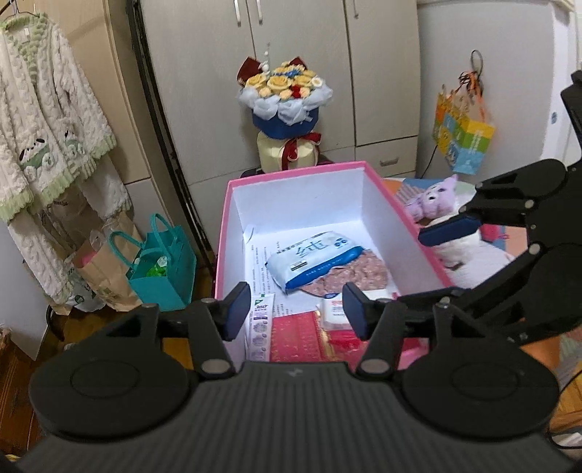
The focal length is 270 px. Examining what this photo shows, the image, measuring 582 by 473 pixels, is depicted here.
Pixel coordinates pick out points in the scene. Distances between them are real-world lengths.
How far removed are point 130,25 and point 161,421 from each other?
0.812 metres

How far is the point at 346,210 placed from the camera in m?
0.440

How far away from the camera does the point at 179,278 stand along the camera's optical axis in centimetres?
92.4

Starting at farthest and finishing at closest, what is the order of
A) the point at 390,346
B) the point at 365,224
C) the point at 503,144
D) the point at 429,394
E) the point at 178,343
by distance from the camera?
the point at 178,343 → the point at 503,144 → the point at 365,224 → the point at 390,346 → the point at 429,394

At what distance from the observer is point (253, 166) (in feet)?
3.452

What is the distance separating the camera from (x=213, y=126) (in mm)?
916

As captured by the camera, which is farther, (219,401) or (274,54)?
(274,54)

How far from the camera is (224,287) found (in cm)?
25.3

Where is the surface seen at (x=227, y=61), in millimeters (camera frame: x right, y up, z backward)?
(-227, 557, -793)

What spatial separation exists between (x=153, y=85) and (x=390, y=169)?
109.8 centimetres

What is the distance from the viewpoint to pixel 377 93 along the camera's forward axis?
0.996m

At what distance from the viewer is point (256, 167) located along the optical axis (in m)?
0.974

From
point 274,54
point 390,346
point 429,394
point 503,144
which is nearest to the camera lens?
point 429,394

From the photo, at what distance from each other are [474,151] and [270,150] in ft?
2.224

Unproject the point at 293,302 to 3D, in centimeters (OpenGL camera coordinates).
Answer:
(0.0, -10.0, -34.3)

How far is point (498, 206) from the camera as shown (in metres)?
0.150

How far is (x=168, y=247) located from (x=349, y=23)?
108.0 cm

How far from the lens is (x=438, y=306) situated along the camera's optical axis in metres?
0.092

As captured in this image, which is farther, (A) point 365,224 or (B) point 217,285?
(A) point 365,224

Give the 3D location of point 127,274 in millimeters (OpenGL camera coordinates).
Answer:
(-644, -192, -898)

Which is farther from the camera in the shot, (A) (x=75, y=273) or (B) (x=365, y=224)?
(A) (x=75, y=273)

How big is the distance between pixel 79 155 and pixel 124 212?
0.381 metres

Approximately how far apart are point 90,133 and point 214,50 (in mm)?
533
